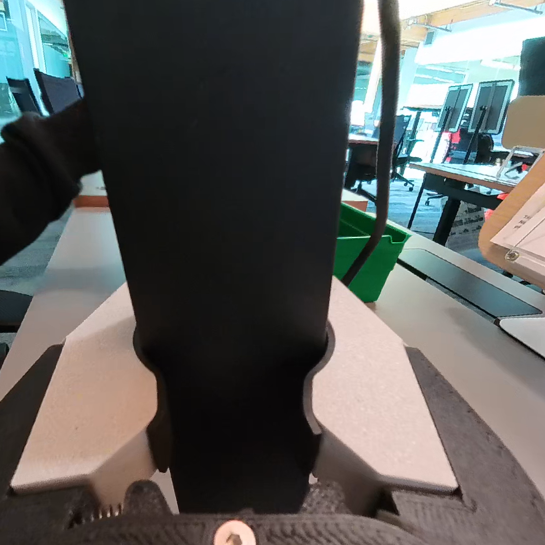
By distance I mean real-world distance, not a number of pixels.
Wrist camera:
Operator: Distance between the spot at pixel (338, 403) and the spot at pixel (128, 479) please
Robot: 1.8 in
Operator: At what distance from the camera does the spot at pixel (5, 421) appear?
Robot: 2.5 in
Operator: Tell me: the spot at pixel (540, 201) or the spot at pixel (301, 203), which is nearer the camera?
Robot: the spot at pixel (301, 203)
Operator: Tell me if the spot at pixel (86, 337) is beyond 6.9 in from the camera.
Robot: no
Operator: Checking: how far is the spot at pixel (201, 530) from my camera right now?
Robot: 1.9 in
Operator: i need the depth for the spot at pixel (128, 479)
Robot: 2.5 in
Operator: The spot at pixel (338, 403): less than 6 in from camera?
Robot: yes
